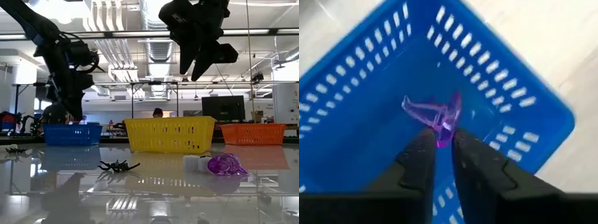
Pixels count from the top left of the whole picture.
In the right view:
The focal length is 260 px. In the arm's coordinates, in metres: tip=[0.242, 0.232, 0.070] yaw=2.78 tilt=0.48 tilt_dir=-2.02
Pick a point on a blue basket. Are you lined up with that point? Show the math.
Blue basket: pixel (322, 106)
Going straight down, the gripper lands at: (431, 133)
Offset right in the image ≈ -0.069 m
Offset up in the image ≈ 0.018 m
Image right, in the arm's axes = (cos(yaw), sin(yaw)) = (cos(2.78), sin(2.78)) = (-0.935, 0.354)
Image up, in the arm's axes = (-sin(yaw), cos(yaw)) = (-0.354, -0.935)
Move = offset right · image right + offset up · image up = -0.069 · (-0.935, 0.354) + 0.018 · (-0.354, -0.935) = (0.058, -0.041) m
Target = tip + move = (0.242, 0.232) + (0.058, -0.041) = (0.300, 0.191) m
Length of the move = √(0.058² + (-0.041)²) = 0.071 m
Lined up (within 0.02 m)? 0.071 ≥ 0.02, so no
